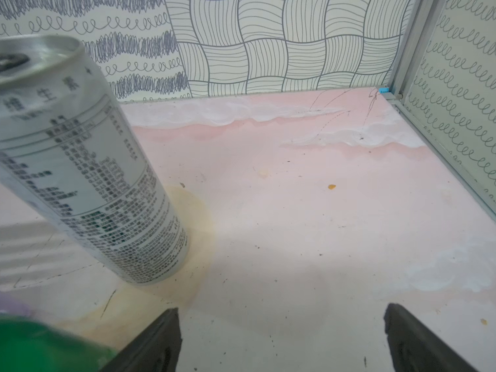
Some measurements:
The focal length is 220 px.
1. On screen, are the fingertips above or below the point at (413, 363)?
above
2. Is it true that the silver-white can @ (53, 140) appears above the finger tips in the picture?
yes
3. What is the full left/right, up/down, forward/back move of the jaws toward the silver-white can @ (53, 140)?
left: 0.089 m, up: 0.067 m and forward: 0.021 m
